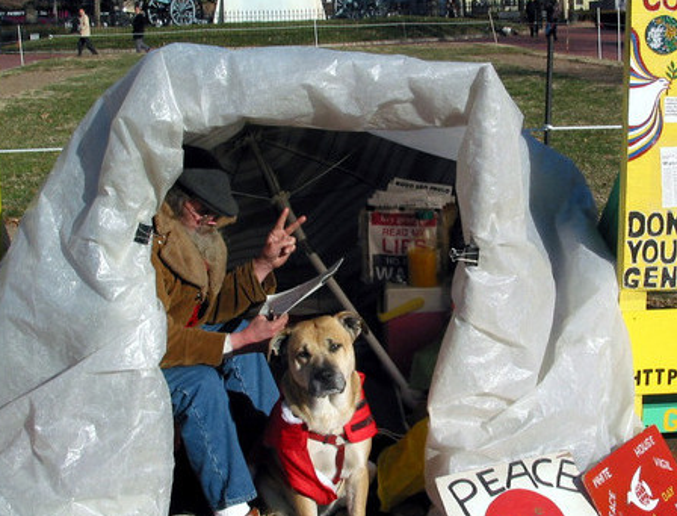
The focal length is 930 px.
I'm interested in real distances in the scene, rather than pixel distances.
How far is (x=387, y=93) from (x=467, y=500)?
1516 mm

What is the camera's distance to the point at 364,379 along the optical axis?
492 centimetres

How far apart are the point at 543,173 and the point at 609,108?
405 inches

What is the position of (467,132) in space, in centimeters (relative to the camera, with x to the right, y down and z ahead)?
(49, -47, 344)

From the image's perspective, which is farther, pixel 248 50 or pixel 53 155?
pixel 53 155

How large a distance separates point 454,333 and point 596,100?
12168mm

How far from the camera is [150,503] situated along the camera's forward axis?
131 inches

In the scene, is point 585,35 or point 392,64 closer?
point 392,64

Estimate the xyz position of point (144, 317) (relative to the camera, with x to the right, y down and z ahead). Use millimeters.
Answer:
(-665, 202, 3318)

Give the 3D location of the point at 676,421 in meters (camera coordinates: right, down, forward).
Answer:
(1.54, 0.75, 4.11)

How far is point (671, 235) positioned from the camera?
12.7 feet

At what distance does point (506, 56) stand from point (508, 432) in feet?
60.7

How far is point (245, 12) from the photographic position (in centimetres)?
2880

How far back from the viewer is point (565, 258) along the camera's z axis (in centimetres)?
395

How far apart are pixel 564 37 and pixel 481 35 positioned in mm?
4094

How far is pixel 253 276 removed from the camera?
407 cm

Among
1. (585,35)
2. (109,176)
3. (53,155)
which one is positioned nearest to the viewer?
(109,176)

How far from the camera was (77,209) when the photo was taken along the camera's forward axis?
3.37 metres

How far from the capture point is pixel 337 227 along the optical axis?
203 inches

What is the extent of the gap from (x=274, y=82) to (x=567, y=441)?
174cm

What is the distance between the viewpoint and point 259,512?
370 centimetres

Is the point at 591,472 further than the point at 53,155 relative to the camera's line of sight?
No

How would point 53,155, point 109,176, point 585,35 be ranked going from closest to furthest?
point 109,176 < point 53,155 < point 585,35
